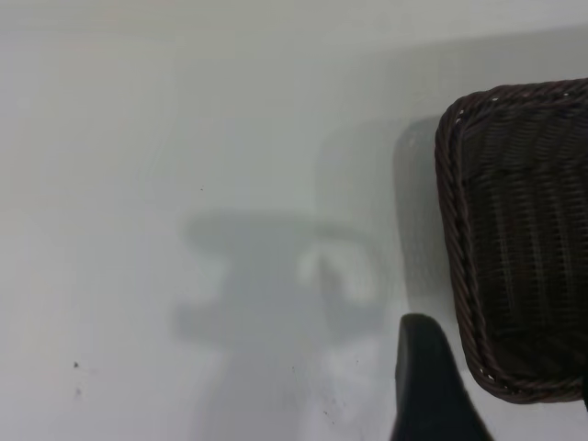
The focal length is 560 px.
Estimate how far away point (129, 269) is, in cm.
44.4
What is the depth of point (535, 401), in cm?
35.7
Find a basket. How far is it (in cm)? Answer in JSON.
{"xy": [511, 149], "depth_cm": 42.5}
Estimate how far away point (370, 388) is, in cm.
44.1
